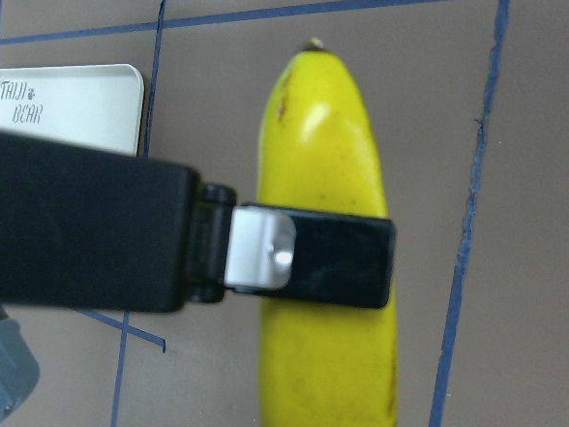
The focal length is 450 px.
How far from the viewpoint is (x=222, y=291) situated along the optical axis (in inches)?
4.49

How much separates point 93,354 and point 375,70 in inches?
20.74

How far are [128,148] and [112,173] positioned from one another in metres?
0.534

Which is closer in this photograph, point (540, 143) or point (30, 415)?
point (540, 143)

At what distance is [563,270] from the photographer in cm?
34.8

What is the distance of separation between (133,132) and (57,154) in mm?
530

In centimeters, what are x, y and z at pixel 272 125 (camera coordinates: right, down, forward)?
(-0.4, -2.6, 13.1)

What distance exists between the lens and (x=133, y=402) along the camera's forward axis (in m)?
0.583

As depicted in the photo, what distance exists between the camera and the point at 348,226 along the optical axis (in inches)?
4.50

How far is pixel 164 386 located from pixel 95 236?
51.8 centimetres

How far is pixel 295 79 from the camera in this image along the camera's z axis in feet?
0.433

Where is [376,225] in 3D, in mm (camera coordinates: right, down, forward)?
(24, 3, 115)

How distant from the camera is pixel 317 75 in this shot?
5.21 inches

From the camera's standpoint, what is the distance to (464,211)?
1.263 ft

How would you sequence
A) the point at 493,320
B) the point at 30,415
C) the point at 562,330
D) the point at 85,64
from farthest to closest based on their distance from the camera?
the point at 30,415
the point at 85,64
the point at 493,320
the point at 562,330

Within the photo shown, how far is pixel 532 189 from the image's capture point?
360mm

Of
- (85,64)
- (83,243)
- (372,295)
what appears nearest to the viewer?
(83,243)

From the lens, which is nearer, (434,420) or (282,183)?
(282,183)

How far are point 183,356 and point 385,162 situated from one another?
1.095 ft

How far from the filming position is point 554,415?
13.72 inches

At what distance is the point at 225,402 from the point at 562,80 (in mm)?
453

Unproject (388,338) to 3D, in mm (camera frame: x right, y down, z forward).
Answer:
(29, 34, 123)
